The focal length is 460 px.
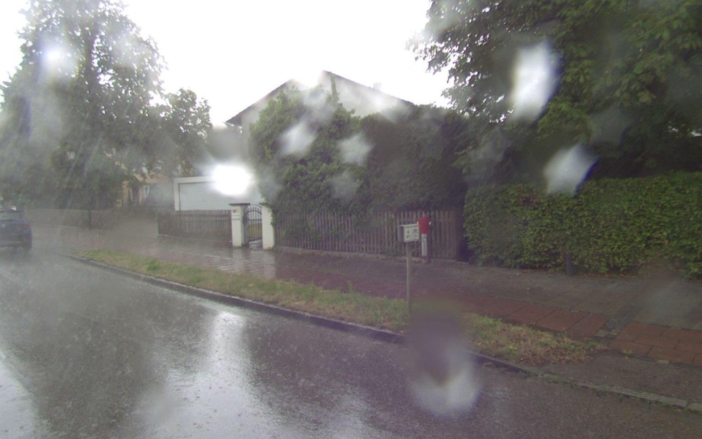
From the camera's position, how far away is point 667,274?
7.55 m

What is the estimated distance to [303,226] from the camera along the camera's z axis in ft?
40.6

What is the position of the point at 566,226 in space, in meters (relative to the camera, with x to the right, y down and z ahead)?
(3.72, 0.11, 8.23)

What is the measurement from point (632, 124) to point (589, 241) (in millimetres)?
1966

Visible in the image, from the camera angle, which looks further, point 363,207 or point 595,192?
point 363,207

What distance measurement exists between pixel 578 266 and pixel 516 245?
106 cm

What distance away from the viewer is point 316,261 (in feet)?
37.9

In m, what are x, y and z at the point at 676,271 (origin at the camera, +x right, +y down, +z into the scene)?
(5.01, 0.77, 7.46)

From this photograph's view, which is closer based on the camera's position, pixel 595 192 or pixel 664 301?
pixel 664 301

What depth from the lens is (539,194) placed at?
8659 millimetres

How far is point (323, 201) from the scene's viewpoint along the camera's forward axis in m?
11.8

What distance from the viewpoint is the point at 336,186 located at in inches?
447

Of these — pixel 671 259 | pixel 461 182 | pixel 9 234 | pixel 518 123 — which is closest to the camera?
pixel 671 259

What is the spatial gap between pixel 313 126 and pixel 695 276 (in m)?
9.09

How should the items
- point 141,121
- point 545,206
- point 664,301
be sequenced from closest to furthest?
1. point 664,301
2. point 545,206
3. point 141,121

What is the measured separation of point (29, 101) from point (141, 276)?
23894 millimetres

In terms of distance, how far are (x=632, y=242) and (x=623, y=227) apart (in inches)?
10.8

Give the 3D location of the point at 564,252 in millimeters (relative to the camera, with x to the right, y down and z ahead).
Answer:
(3740, 561, 8393)

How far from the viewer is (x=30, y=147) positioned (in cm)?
2989

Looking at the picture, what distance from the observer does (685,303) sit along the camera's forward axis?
6.42m

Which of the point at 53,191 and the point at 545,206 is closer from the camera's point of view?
the point at 545,206

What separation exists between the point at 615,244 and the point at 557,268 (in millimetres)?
1068

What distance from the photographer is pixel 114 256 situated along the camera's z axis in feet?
41.9
